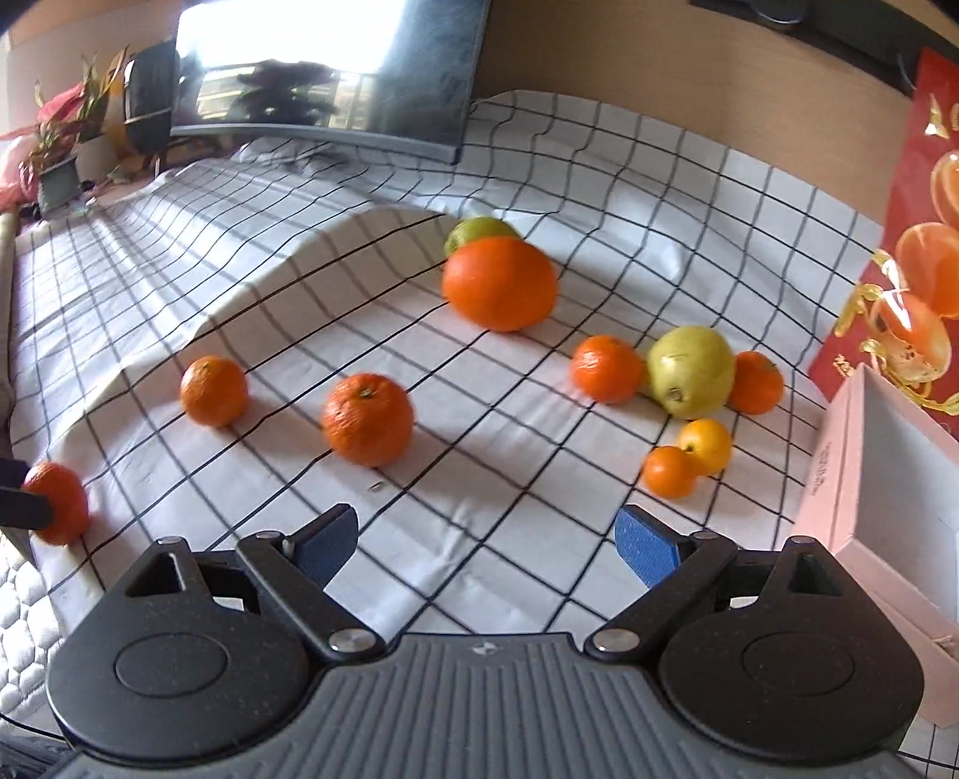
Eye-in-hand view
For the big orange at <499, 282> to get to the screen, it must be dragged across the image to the left.
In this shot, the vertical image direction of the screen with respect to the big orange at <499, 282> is up.
